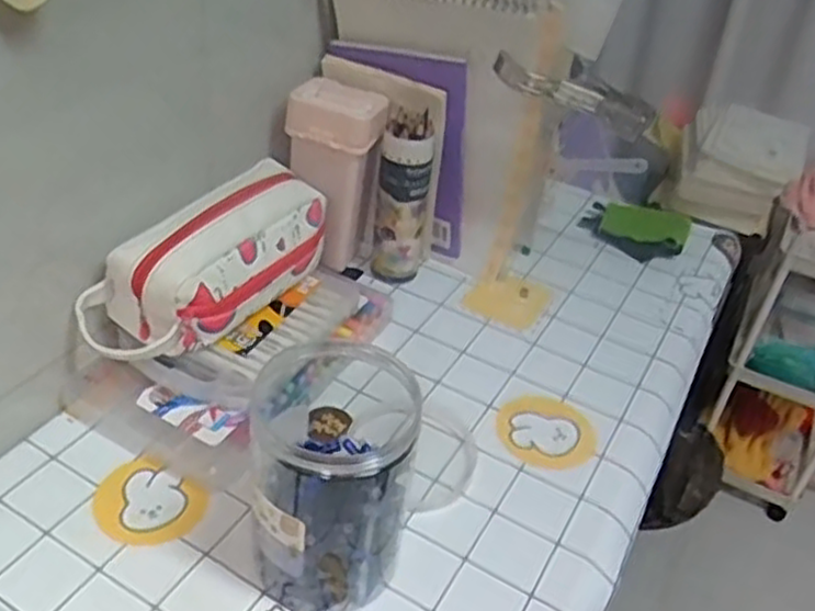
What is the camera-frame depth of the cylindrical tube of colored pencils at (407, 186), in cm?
76.9
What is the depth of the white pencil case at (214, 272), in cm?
63.5
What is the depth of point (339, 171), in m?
0.735
